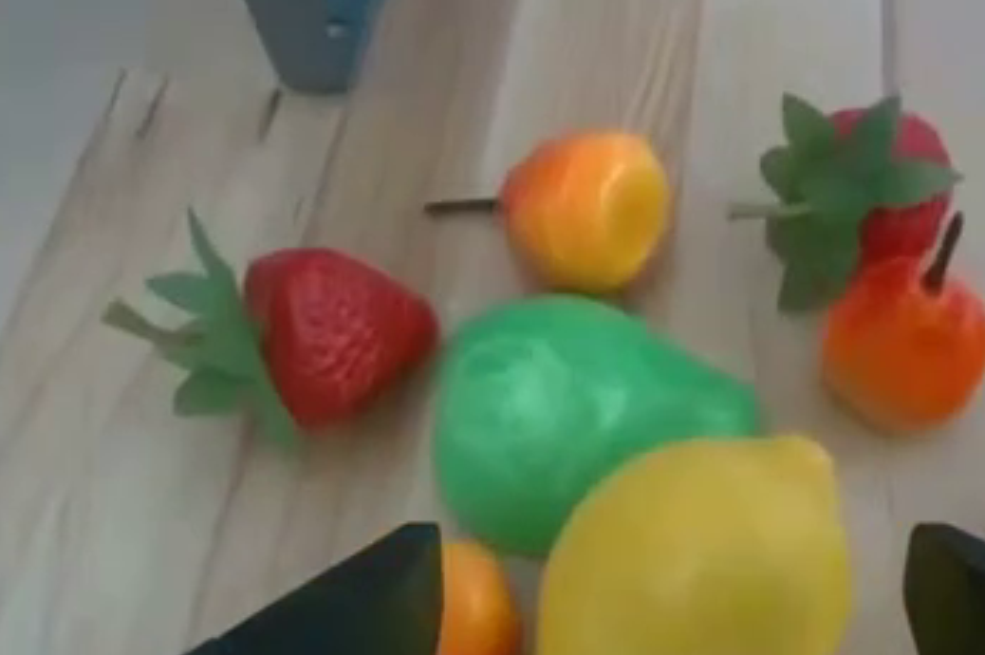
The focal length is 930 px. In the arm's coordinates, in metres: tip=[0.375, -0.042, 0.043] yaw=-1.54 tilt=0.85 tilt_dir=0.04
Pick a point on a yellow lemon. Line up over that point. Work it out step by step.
Yellow lemon: at (684, 605)
Where the gripper would land: (683, 603)
Offset right in the image ≈ 0.000 m
Offset up in the image ≈ 0.000 m
Image right, in the arm's axes = (cos(yaw), sin(yaw)) = (cos(-1.54), sin(-1.54)) = (0.031, -1.000)
Image up, in the arm's axes = (-sin(yaw), cos(yaw)) = (1.000, 0.031)
Move = offset right · image right + offset up · image up = 0.000 · (0.031, -1.000) + 0.000 · (1.000, 0.031) = (0.000, 0.000) m
Goal = tip + move = (0.375, -0.042) + (0.000, 0.000) = (0.375, -0.042) m
Length of the move = √(0.000² + 0.000²) = 0.000 m
Already lined up (within 0.02 m)? 0.000 < 0.02, so yes
